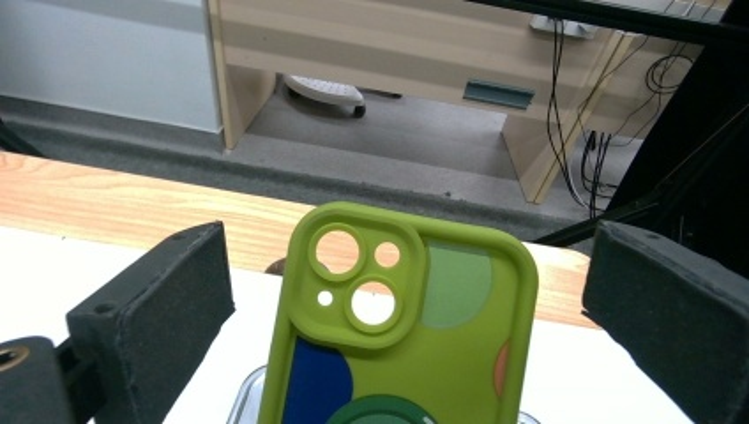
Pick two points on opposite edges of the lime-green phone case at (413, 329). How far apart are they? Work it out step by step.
True span ~ 7.7 cm
Edge pixels: (277, 308), (527, 348)
Apparent span = sqrt((527 - 277)**2 + (348 - 308)**2) = 253 px
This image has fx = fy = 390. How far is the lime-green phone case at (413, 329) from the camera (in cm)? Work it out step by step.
Depth = focal length * true span / apparent span = 390 * 7.7 / 253 = 11.9 cm
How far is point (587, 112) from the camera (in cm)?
121.8
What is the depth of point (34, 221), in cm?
27.8
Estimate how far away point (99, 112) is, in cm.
137.0
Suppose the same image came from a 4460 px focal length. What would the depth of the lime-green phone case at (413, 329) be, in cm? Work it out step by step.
Depth = focal length * true span / apparent span = 4460 * 7.7 / 253 = 135.7 cm
